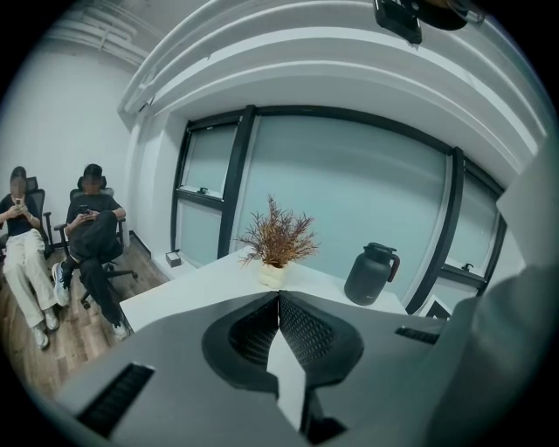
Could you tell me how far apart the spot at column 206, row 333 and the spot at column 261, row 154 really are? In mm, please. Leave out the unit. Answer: 1169
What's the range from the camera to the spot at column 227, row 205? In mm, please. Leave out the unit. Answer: 1081
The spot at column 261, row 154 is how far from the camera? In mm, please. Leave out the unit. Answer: 1015
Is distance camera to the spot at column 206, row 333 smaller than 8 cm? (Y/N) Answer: Y.
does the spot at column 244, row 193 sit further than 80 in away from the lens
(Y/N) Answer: N.
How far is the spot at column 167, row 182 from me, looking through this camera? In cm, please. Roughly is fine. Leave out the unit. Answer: 127
